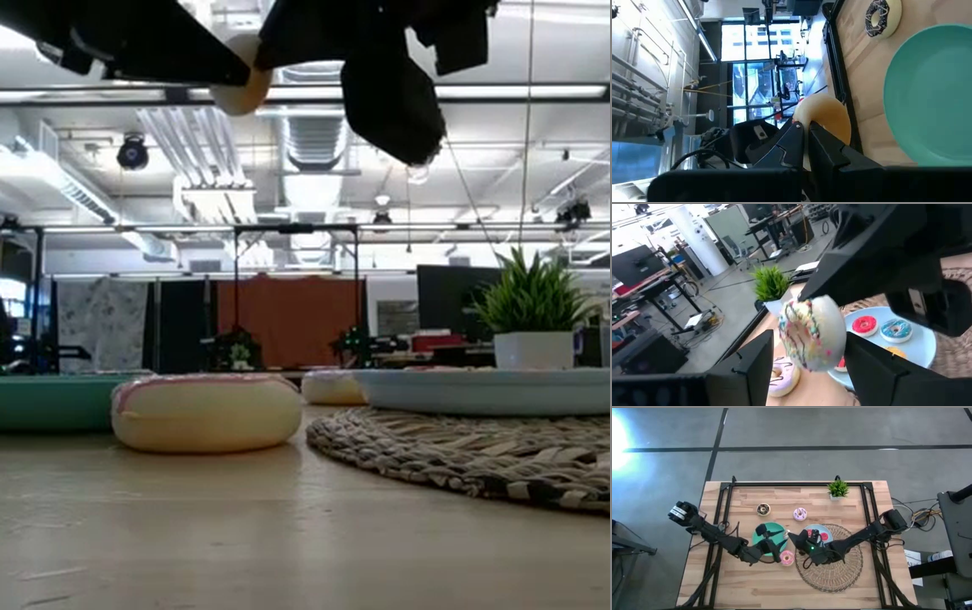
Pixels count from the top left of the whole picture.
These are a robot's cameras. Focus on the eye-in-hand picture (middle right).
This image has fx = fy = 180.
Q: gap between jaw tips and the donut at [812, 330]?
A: Roughly 1.6 centimetres
